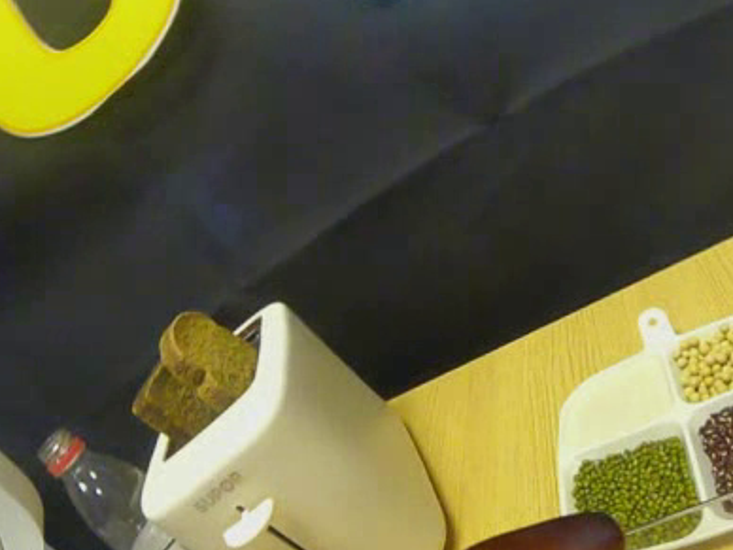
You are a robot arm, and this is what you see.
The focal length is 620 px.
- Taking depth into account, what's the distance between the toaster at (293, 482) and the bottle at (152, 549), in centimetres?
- 12.8 centimetres
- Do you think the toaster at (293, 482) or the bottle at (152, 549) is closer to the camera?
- the toaster
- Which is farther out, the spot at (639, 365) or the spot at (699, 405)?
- the spot at (639, 365)
